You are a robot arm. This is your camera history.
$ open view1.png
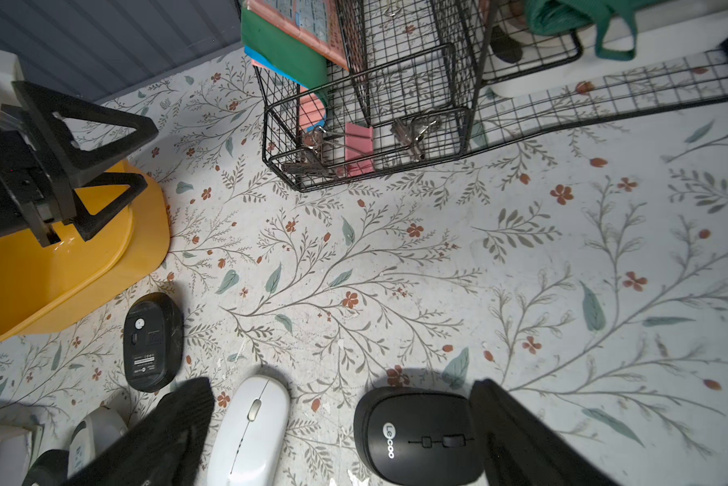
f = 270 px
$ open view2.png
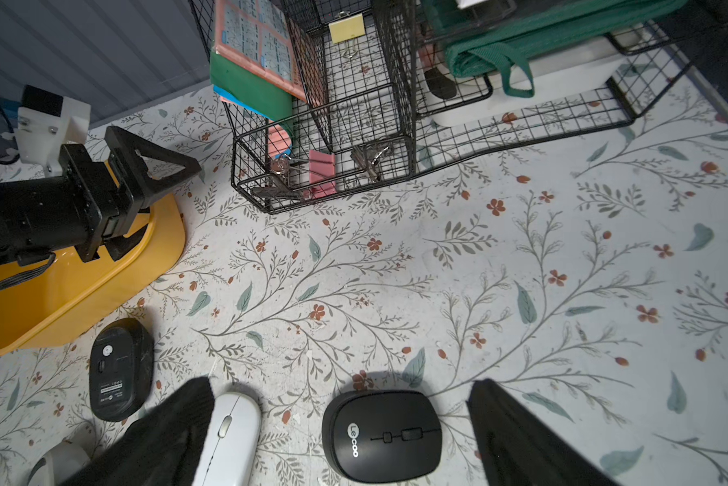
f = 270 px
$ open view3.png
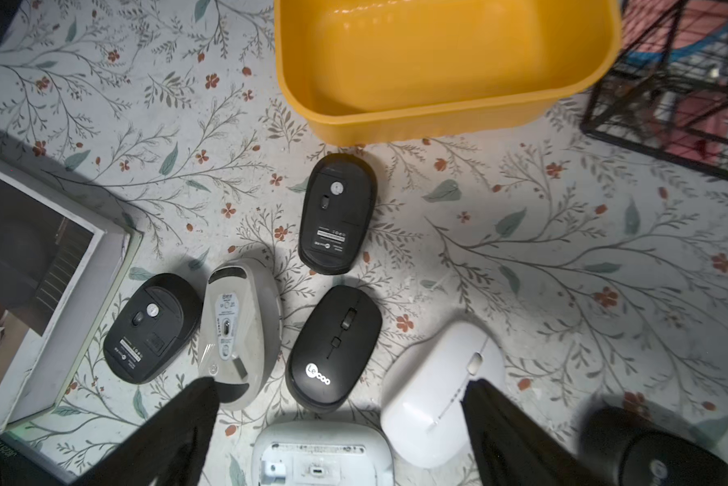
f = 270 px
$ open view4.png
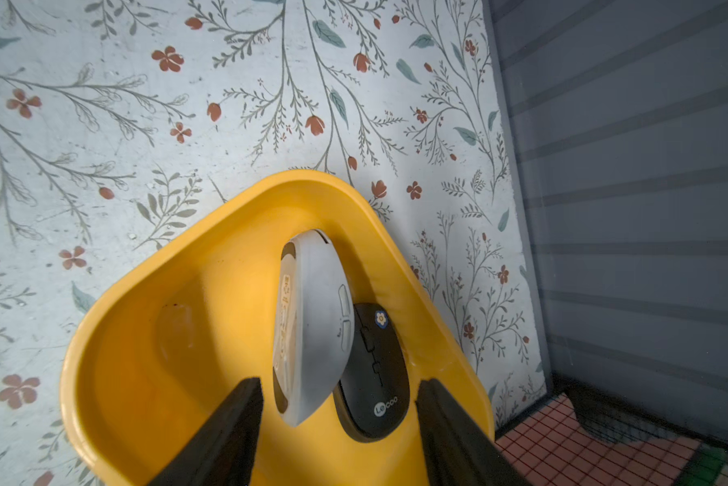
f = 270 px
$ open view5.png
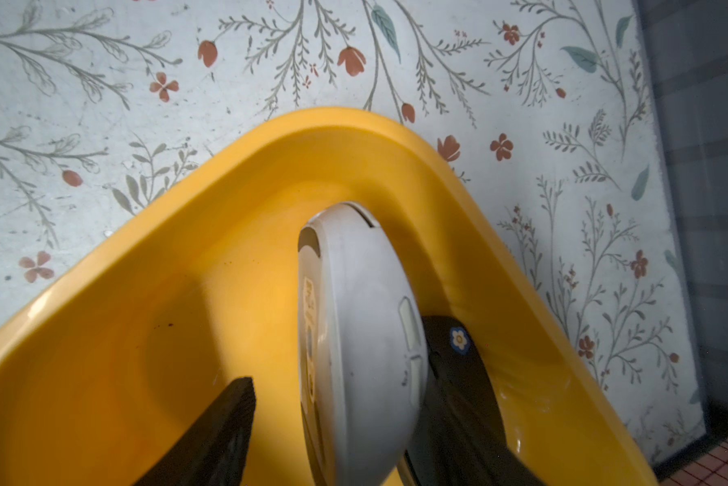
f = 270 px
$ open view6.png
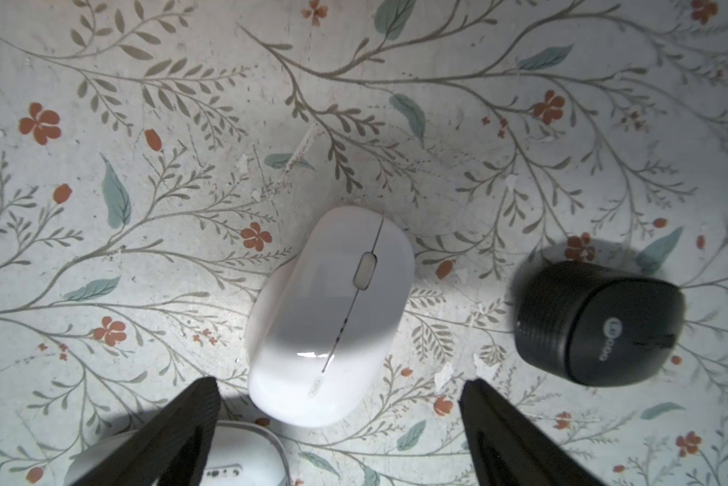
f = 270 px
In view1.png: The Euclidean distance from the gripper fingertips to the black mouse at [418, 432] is 15 centimeters.
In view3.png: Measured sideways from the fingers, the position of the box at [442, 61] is 9 centimeters to the right.
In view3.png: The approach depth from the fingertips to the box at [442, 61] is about 25 centimeters.
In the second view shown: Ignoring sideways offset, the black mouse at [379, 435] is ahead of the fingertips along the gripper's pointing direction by 7 centimeters.
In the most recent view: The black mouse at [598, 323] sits 13 centimeters from the gripper's fingertips.
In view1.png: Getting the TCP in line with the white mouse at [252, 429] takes 8 centimeters to the left and 17 centimeters down.
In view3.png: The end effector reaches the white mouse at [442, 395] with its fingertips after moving 7 centimeters to the right, 10 centimeters down and 7 centimeters forward.
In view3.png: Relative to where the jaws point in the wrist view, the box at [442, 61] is 11 centimeters up.
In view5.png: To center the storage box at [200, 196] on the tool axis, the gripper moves 4 centimeters to the left and 6 centimeters up.
